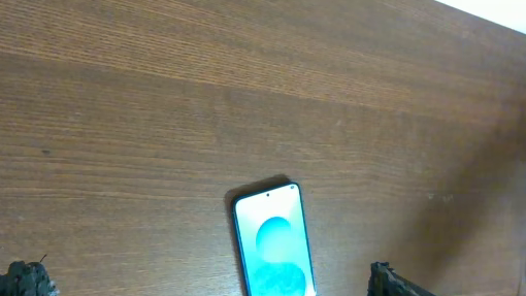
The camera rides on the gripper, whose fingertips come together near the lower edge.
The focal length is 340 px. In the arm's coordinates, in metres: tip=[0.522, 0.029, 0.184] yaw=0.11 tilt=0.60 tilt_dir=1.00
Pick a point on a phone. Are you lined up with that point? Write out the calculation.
Phone: at (268, 210)
Where the gripper would land if it went straight down: (118, 207)
Error right in the image ≈ 0.136 m
Error up in the image ≈ -0.008 m
Image right, in the arm's axes = (cos(yaw), sin(yaw)) = (cos(0.11), sin(0.11)) = (0.994, 0.110)
Image up, in the arm's axes = (-sin(yaw), cos(yaw)) = (-0.110, 0.994)
Move = error right × image right + error up × image up = 0.136 × (0.994, 0.110) + (-0.008) × (-0.110, 0.994) = (0.136, 0.007) m
New position = tip + move = (0.522, 0.029) + (0.136, 0.007) = (0.658, 0.036) m
Distance to move = √(0.136² + 0.007²) = 0.136 m
Lined up (within 0.02 m)? 0.136 ≥ 0.02, so no
